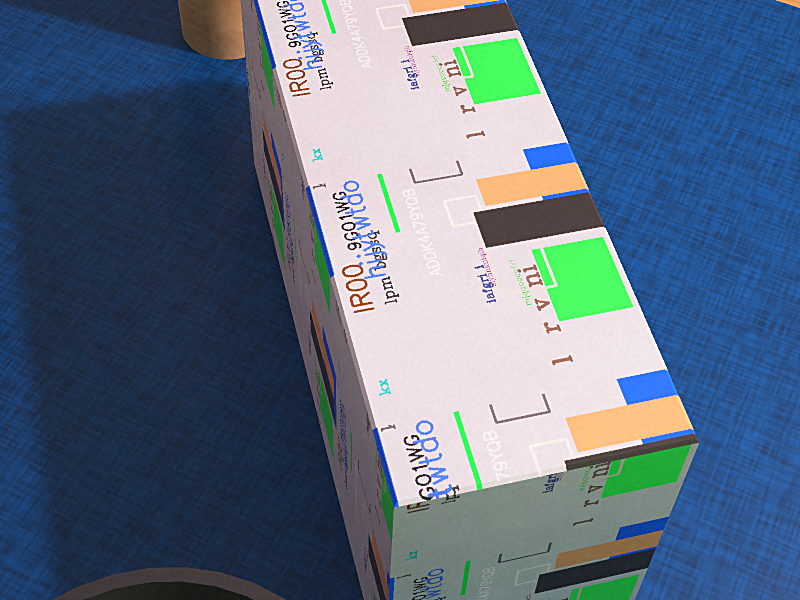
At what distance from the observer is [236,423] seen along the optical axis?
38.5 cm

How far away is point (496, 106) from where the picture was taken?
0.330 m

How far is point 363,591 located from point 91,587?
10.5cm

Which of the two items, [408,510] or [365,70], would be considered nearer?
[408,510]

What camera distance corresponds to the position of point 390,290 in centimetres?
29.6

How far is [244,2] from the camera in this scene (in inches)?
14.77

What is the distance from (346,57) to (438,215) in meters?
0.055

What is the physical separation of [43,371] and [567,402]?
0.179m

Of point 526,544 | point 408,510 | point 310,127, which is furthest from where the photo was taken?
point 310,127

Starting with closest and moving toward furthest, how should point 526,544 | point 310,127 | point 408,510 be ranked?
point 408,510 → point 526,544 → point 310,127

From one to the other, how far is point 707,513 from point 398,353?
0.427ft

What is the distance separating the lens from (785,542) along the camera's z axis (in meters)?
0.368

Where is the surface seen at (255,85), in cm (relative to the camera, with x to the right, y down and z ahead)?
(-4.1, -6.1, 38.8)

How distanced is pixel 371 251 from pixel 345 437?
5.1cm

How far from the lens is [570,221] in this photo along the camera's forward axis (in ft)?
1.013

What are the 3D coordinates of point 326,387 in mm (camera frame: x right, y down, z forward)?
(-19, 23, 348)

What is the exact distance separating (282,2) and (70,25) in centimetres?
15.7

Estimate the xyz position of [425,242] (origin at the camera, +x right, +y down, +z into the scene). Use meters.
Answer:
(0.006, -0.013, 0.304)

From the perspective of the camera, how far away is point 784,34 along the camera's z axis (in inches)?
19.19

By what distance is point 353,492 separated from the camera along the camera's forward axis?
33.1cm

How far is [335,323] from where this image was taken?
0.304 metres

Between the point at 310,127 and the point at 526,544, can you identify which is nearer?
the point at 526,544
